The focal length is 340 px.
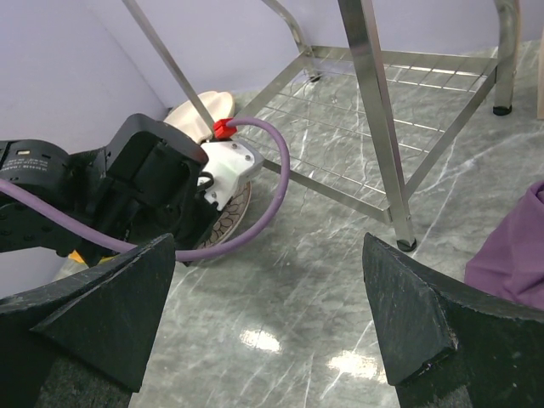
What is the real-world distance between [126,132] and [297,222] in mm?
308

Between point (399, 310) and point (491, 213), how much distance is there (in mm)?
374

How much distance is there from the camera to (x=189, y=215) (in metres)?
0.34

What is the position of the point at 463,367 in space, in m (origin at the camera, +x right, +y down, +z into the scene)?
(0.037, 0.033, 0.065)

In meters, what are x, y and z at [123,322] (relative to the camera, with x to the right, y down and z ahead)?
(-0.047, 0.037, 0.101)

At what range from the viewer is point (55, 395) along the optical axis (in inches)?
2.96

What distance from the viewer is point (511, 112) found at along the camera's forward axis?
1.568 feet

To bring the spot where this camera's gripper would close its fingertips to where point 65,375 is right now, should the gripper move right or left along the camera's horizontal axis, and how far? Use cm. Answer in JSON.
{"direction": "left", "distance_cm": 4.3}

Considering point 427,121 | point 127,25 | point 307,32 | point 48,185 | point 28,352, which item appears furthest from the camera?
point 127,25

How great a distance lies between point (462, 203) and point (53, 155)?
44.4 cm

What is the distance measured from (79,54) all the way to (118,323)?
876mm

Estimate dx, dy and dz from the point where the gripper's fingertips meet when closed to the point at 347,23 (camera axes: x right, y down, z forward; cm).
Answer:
(5.1, -13.8, 7.2)

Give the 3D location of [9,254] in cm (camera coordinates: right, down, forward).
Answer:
(-53.1, 10.3, 65.3)

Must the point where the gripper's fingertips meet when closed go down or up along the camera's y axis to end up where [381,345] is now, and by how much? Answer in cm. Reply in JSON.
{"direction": "down", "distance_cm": 3.3}

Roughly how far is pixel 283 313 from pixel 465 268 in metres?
0.22

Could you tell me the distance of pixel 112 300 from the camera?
0.10m

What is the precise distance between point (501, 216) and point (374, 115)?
0.24m

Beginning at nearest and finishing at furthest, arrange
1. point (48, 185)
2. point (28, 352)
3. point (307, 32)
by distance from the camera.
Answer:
point (28, 352) < point (48, 185) < point (307, 32)

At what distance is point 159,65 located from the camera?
87.9 cm

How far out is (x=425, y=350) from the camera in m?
0.08

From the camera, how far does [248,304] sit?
458mm

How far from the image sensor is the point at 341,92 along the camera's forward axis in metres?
0.67

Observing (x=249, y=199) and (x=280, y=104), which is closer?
(x=249, y=199)

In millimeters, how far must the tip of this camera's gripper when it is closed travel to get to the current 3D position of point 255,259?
360

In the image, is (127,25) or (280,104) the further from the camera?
(127,25)

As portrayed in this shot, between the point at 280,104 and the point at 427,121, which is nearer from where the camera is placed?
the point at 427,121

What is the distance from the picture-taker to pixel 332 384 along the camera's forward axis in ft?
1.17
